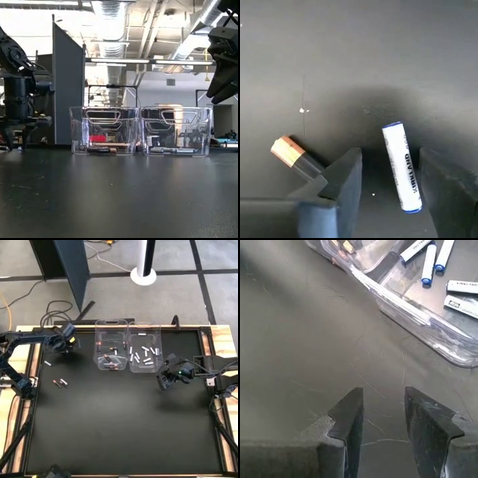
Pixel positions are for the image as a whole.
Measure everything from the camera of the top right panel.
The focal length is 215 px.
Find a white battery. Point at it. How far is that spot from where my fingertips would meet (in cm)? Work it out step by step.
Where the fingertips would meet: pixel (389, 158), depth ≈ 11.0 cm
White battery: pixel (401, 167), depth ≈ 10.6 cm
Ahead = object depth - fingertip depth = 10.6 - 11.0 = -0.4 cm
Right of the fingertips ≈ 0.5 cm
Down from the fingertips ≈ 0.4 cm
Distance = √(ahead² + right² + down²) = √((-0.4)² + 0.5² + 0.4²) = 0.8 cm
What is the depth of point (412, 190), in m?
0.106
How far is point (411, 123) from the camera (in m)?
0.111
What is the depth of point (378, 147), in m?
0.112
